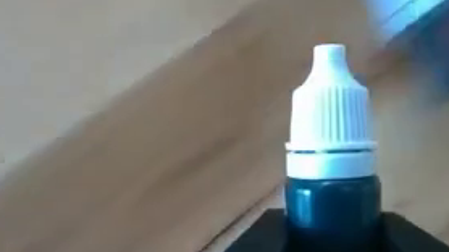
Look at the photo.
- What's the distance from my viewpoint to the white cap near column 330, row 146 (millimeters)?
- Somewhere near 96 millimeters.
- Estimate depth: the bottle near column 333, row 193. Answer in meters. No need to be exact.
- Roughly 0.09 meters from the viewpoint.
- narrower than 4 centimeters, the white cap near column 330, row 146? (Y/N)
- Y
